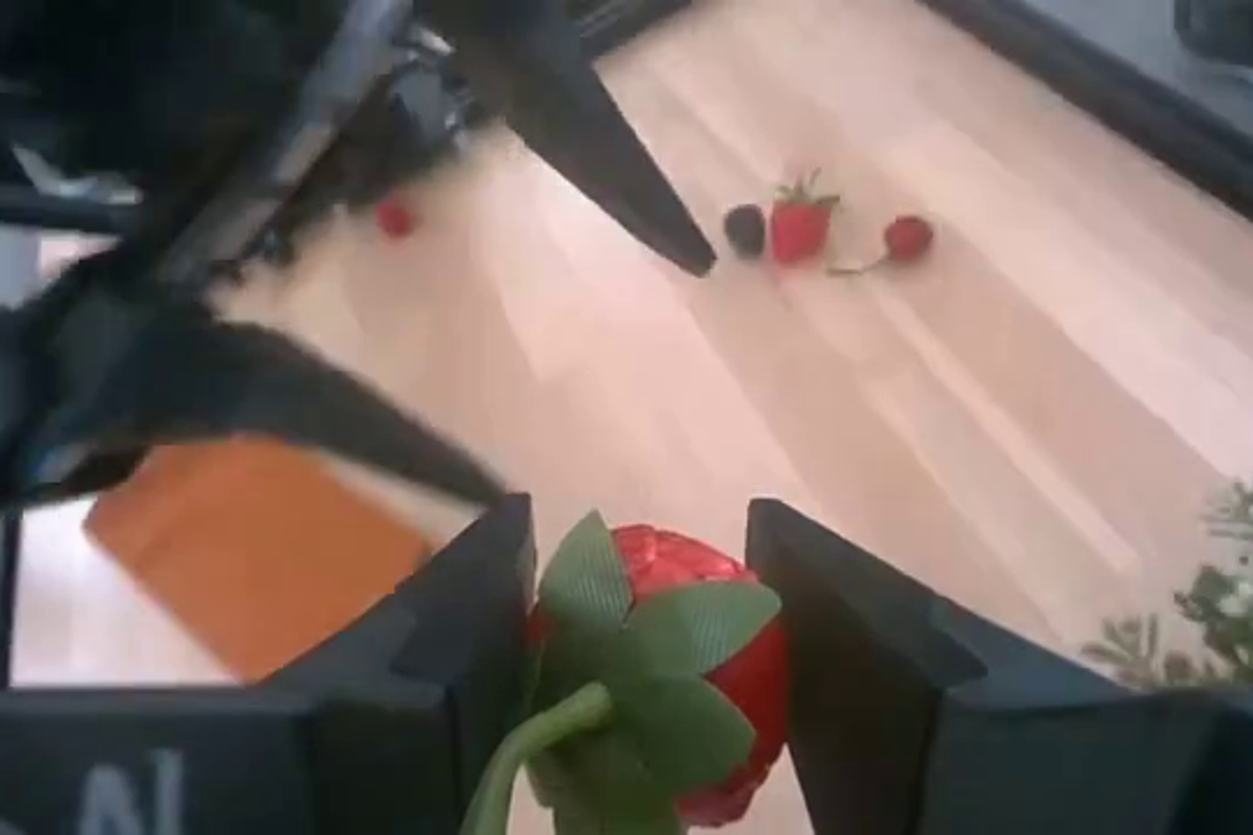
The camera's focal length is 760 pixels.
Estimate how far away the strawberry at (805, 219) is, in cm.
40.6
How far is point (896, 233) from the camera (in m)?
0.391
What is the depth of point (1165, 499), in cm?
30.6
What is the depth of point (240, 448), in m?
0.471
